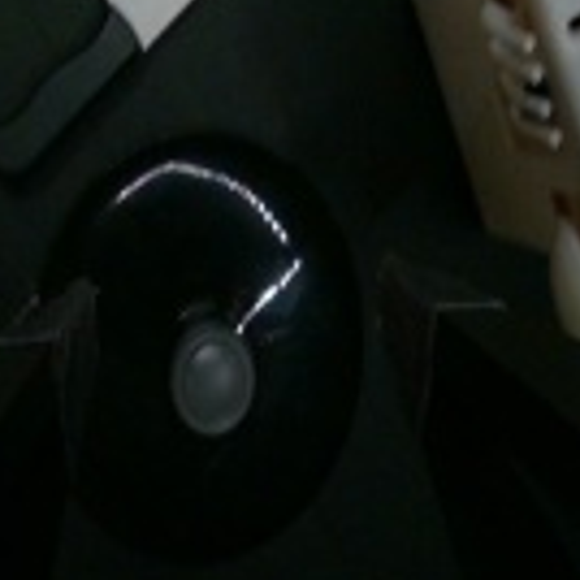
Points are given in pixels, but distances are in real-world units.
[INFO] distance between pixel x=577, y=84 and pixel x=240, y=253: 0.105 metres.
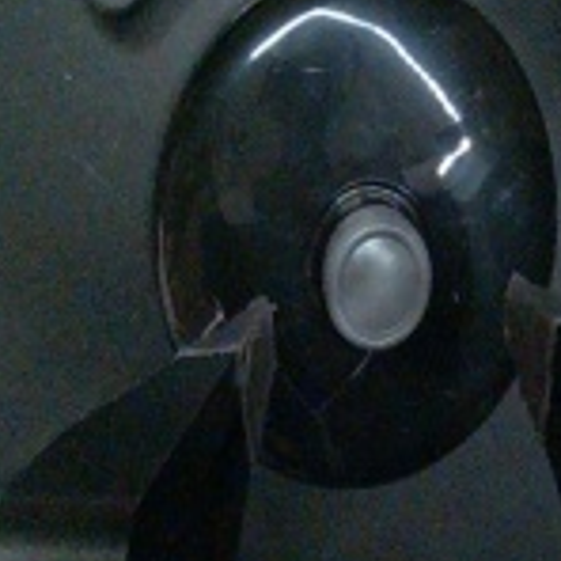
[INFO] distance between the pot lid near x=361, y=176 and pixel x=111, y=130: 0.065 metres.
